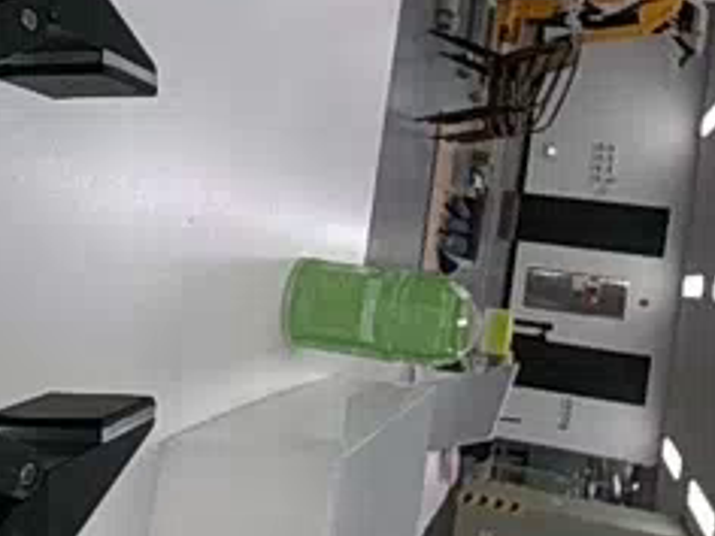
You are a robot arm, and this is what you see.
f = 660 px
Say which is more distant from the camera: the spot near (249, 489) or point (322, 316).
Point (322, 316) lies farther out.
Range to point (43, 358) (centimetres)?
Maybe 25.8 centimetres.
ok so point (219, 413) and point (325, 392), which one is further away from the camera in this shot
Point (325, 392) is farther.
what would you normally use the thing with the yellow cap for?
it's a bottle, so it's normally used for holding liquid.
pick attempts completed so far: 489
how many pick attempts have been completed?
489 pick attempts
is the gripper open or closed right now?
it's open
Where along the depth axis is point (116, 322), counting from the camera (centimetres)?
Somewhere near 29.4 centimetres.
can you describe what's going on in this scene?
a green bottle with a yellow cap stands on a white surface, with two black gripper fingers at the edge of the view. the picture is turned sideways, and behind the bottle there's a room with white walls, dark doors or panels and ceiling lights. some orange equipment and clutter can be seen in the background too.
